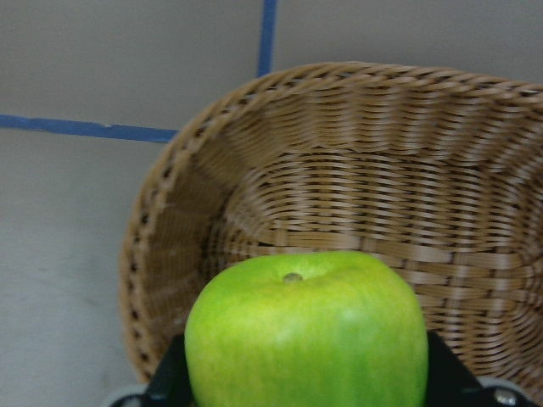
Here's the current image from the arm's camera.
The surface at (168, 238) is 3.6 centimeters above the table.
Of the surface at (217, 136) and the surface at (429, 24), the surface at (429, 24) is lower.
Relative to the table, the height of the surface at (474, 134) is 3.9 centimeters.
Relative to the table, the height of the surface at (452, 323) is 1.8 centimeters.
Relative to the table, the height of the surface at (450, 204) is 1.8 centimeters.
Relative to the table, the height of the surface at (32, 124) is 0.0 centimeters.
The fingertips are 12.3 centimeters off the table.
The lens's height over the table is 28.1 centimeters.
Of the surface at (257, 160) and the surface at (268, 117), the surface at (257, 160) is lower.
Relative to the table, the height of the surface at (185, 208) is 3.3 centimeters.
